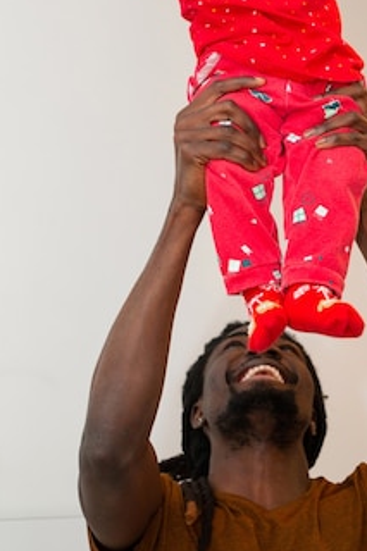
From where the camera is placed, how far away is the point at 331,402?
334 centimetres

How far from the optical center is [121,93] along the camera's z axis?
3136 millimetres

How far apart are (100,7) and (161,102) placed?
10.2 inches

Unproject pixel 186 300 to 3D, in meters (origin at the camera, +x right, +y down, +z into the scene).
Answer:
(0.01, 0.06, 3.15)

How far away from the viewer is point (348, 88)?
75.0 inches

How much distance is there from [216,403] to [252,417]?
74 mm

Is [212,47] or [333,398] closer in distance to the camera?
[212,47]

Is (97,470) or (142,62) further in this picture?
(142,62)

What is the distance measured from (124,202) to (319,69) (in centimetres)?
126

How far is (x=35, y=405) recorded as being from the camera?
2869 millimetres

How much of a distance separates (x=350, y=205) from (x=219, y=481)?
0.58 metres

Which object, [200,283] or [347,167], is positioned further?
[200,283]

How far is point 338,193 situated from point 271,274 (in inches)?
5.6

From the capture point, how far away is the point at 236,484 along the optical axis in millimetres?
2146

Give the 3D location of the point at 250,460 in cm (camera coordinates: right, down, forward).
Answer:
(11, 29, 216)

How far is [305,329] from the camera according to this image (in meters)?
1.70

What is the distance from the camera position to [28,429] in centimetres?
285

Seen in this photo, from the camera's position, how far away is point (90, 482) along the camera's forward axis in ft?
6.26

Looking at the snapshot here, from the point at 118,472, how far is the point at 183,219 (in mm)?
362

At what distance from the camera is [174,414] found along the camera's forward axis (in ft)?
9.91

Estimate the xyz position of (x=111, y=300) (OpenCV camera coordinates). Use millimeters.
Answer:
(-159, 55, 3014)
